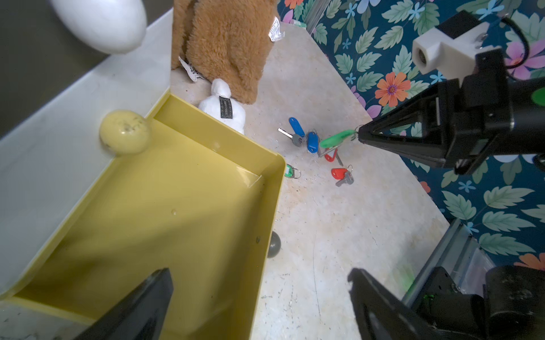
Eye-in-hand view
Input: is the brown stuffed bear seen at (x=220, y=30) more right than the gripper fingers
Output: no
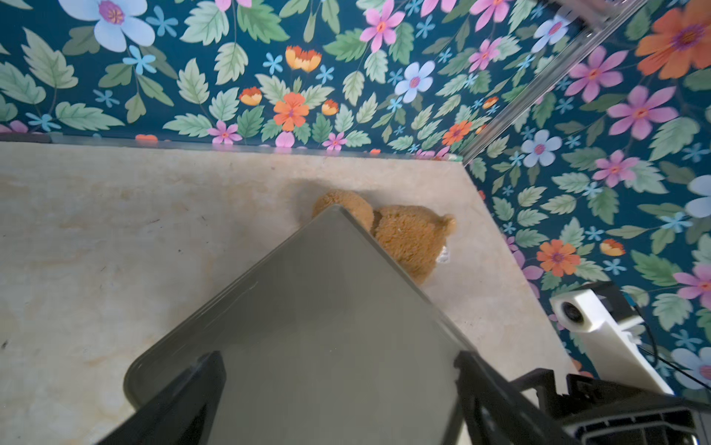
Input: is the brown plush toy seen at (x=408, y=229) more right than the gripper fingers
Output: yes
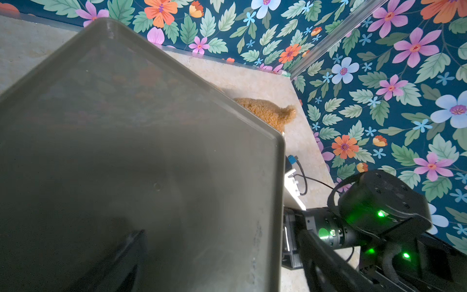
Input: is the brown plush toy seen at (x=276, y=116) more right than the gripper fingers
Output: yes
